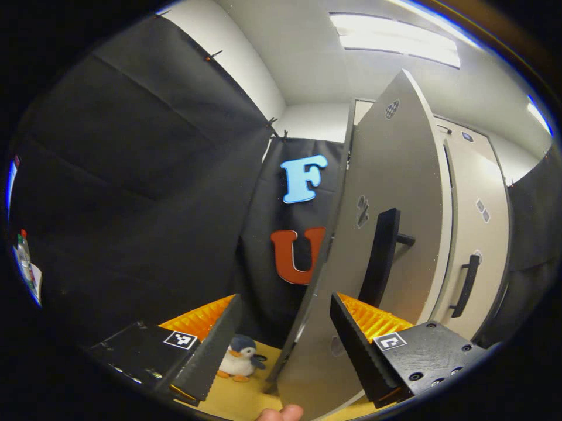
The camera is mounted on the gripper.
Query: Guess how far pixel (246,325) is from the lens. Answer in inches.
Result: Approximately 29.7 inches.
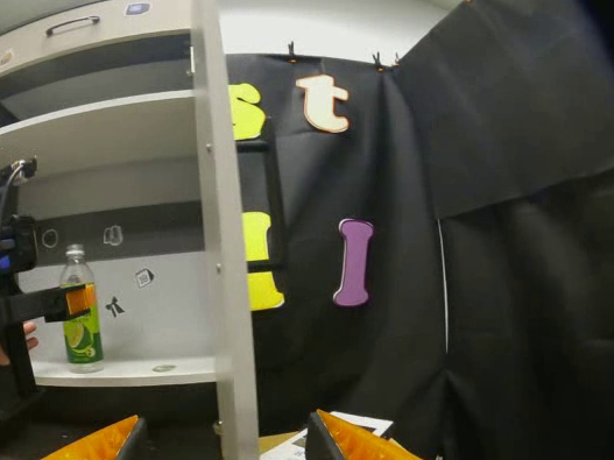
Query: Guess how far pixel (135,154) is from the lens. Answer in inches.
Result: Approximately 24.8 inches.
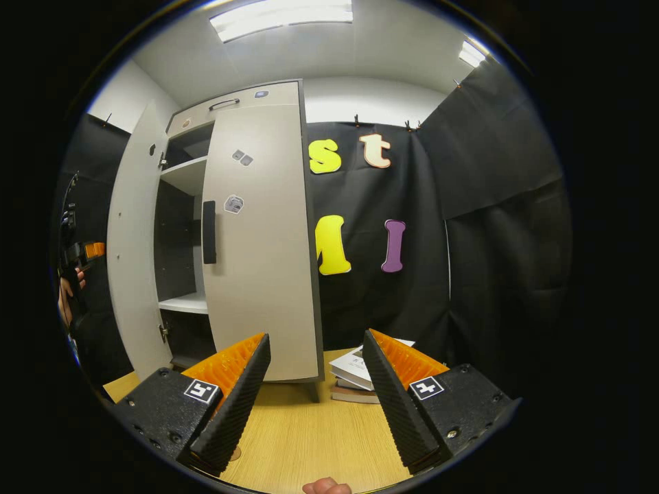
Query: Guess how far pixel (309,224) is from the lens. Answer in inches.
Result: Approximately 15.9 inches.
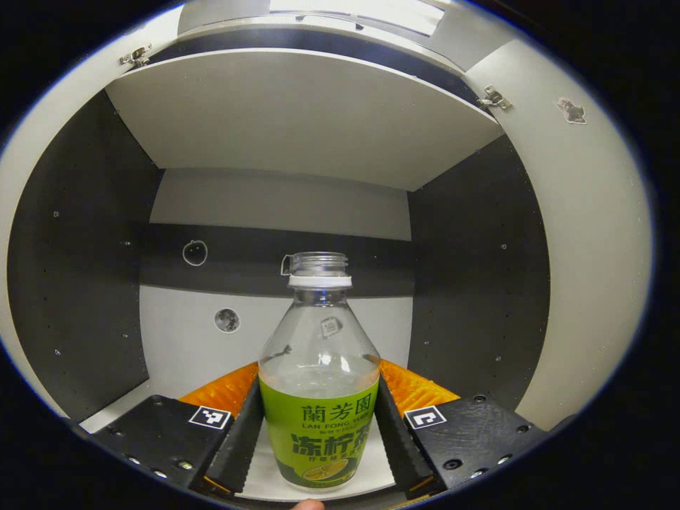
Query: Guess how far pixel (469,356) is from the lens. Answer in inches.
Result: Approximately 9.7 inches.
